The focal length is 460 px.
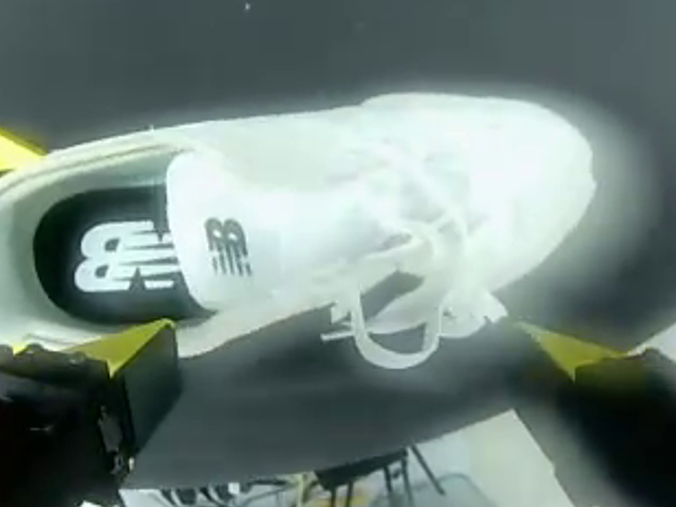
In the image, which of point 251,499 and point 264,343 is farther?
point 251,499

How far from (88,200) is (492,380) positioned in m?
0.238

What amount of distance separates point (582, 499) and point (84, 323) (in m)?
0.184

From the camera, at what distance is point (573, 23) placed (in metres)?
0.251

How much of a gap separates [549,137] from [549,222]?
0.134 ft

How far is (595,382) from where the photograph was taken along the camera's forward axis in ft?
0.243

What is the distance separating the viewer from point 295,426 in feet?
0.811

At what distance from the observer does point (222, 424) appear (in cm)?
24.0

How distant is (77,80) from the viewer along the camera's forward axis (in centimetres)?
20.7

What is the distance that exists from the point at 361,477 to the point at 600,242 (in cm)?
85.3

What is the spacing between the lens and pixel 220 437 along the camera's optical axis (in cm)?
24.1

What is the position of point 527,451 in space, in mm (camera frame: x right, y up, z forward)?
(513, -575, 1140)

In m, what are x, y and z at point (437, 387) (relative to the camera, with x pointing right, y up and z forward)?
(0.057, -0.079, 0.259)

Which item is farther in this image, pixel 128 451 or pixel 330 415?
pixel 330 415

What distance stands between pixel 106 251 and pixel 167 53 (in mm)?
108

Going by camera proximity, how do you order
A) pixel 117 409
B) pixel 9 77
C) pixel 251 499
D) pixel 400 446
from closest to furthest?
pixel 117 409, pixel 9 77, pixel 400 446, pixel 251 499

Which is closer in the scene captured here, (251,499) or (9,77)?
(9,77)

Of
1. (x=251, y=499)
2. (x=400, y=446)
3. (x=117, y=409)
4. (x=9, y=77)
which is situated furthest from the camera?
(x=251, y=499)

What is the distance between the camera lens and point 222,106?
22.2 centimetres

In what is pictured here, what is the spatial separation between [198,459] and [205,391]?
0.151 feet

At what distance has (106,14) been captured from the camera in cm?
20.5

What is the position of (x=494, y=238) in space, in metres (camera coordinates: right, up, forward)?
(0.068, 0.005, 0.194)

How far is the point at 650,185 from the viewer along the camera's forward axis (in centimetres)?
27.4
